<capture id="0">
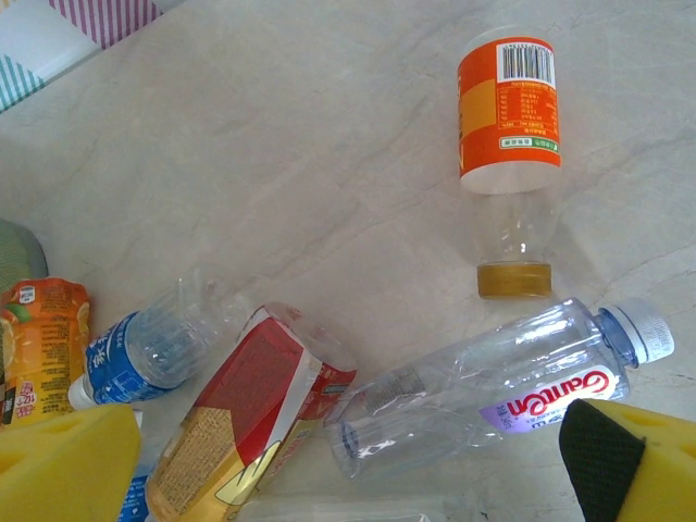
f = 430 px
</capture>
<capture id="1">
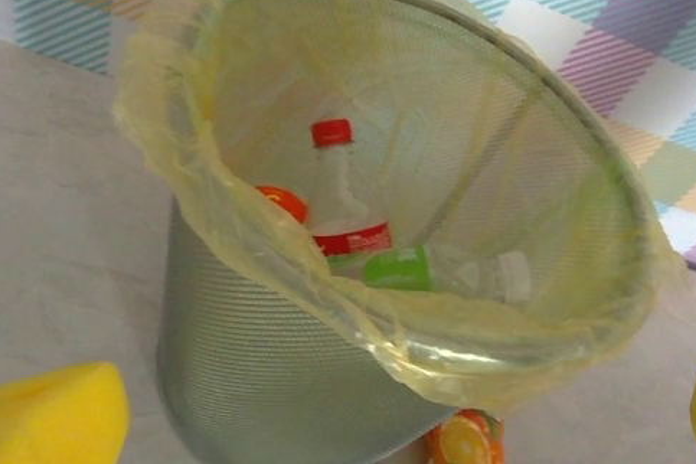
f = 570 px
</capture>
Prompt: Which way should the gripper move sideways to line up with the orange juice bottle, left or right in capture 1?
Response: Right

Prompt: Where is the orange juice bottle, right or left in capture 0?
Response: Left

